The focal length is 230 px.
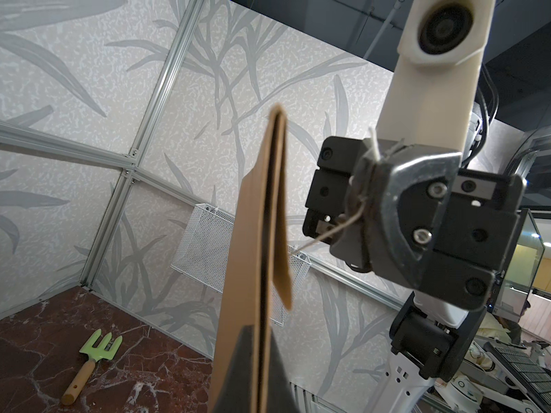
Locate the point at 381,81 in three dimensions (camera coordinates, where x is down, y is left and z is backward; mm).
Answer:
(-351, -312, -721)

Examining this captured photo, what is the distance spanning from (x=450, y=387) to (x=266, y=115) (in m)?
1.359

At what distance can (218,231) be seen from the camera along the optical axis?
0.689 m

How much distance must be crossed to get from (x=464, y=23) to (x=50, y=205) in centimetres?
74.7

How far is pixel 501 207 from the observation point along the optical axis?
126 millimetres

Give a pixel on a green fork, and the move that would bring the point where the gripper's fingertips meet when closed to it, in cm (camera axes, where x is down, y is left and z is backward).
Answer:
(95, 353), offset (25.9, 39.7, -39.2)

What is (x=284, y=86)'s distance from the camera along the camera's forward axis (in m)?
0.721

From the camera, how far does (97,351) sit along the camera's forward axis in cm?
49.4

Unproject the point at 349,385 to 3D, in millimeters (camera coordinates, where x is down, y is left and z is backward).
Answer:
(526, -226, -748)

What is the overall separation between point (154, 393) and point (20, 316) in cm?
35.2

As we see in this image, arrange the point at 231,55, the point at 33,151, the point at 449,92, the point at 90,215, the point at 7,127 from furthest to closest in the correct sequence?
the point at 231,55 → the point at 90,215 → the point at 33,151 → the point at 7,127 → the point at 449,92

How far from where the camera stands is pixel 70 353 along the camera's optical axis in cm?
46.9

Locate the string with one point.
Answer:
[331,232]

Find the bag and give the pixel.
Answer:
[249,250]

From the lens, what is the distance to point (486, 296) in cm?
11.5

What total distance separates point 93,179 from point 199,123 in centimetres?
33.9

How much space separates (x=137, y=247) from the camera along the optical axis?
2.406ft

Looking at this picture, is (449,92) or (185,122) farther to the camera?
(185,122)

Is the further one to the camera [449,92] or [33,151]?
[33,151]

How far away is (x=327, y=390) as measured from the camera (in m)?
0.747
